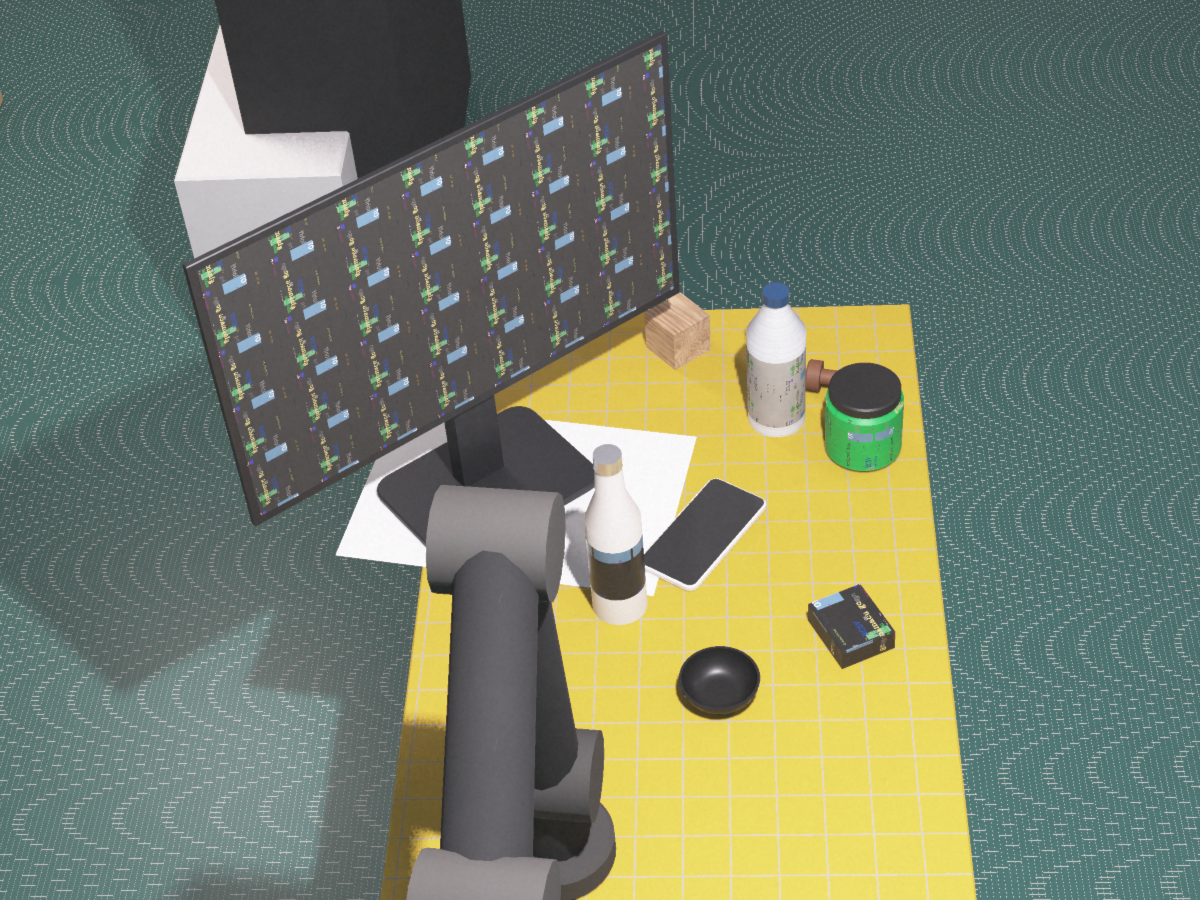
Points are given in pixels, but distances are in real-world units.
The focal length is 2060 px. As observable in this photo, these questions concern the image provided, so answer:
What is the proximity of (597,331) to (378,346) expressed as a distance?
309 millimetres

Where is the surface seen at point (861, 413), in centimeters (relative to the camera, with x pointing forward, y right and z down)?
(229.3, 29.2, -4.1)

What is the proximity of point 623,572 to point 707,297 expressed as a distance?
1481mm

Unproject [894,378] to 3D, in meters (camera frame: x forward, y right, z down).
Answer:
(2.323, 0.333, -0.081)

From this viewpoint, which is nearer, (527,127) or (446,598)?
(527,127)

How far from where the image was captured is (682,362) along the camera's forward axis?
2.502 m

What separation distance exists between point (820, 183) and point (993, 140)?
0.346 metres

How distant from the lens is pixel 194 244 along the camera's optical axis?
129.96 inches

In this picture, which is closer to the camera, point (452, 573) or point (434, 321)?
point (452, 573)

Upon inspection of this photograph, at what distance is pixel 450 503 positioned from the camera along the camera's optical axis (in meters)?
1.598

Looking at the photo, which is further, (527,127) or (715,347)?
(715,347)

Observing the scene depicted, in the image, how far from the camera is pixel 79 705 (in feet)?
9.911

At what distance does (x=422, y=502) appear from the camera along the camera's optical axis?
7.729 feet

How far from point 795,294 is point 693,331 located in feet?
3.671

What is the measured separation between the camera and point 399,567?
317.5 cm

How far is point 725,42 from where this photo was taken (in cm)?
413.1

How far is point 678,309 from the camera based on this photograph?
2.495 m
